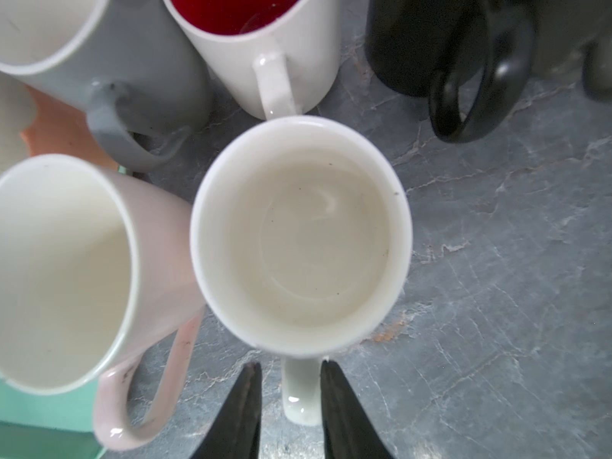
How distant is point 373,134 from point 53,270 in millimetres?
193

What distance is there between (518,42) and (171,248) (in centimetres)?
14.7

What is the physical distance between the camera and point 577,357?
155 mm

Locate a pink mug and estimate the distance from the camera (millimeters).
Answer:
(47, 271), 113 millimeters

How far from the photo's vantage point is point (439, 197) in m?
0.169

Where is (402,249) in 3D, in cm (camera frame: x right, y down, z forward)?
(3.1, 0.6, 8.7)

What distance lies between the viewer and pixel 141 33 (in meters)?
0.106

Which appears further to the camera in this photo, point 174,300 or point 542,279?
point 542,279

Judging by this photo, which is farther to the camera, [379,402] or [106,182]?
[379,402]

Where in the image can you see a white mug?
(301, 238)

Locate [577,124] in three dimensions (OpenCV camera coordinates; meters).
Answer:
(0.160, -0.058, 0.161)

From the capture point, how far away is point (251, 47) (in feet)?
0.355

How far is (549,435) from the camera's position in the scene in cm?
15.5

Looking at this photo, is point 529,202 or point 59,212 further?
point 529,202

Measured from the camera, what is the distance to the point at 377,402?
167mm

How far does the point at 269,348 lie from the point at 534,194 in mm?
177

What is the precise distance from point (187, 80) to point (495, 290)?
21.5 cm

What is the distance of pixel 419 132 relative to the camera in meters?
0.173

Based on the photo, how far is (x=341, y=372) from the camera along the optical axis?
0.086m
